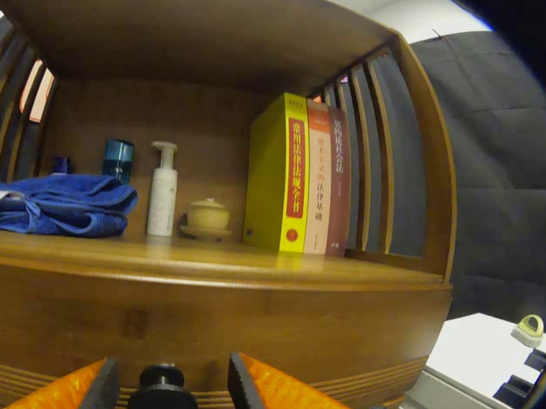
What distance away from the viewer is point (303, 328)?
190 mm

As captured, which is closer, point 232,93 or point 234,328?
point 234,328

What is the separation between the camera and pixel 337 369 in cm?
20.4

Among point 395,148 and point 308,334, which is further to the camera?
point 395,148

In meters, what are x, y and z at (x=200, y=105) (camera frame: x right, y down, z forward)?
(-0.157, -0.286, 0.655)

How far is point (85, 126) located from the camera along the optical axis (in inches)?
21.43

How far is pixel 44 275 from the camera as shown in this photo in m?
0.13

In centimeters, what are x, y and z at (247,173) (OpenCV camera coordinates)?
(-5.7, -8.5, 67.7)

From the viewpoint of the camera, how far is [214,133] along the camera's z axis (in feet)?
2.16

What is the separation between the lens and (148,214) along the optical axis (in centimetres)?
57.9

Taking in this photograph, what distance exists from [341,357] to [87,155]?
0.64 meters

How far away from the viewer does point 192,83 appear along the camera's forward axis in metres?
0.65

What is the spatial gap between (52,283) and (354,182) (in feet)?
1.60

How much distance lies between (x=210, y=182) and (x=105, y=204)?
33.5 cm

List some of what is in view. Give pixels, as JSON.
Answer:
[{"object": "drawer", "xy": [27, 324]}, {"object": "countertop", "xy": [97, 252]}, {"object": "white tabletop", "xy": [481, 351]}]

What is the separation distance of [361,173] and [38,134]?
2.159 ft

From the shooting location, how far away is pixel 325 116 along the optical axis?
1.685 feet

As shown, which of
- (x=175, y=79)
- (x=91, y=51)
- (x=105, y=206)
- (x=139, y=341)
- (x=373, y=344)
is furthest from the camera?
(x=175, y=79)
